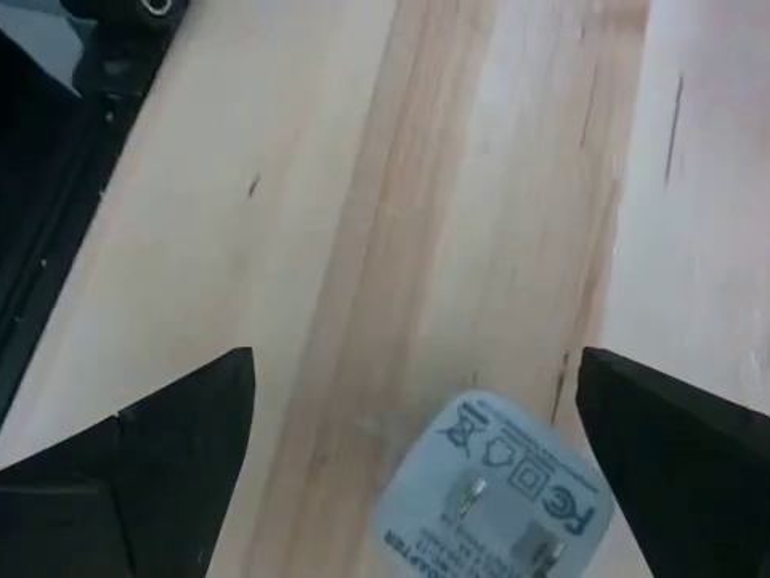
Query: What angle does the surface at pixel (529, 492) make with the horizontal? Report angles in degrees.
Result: 4 degrees
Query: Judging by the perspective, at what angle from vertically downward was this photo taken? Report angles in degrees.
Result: 16 degrees
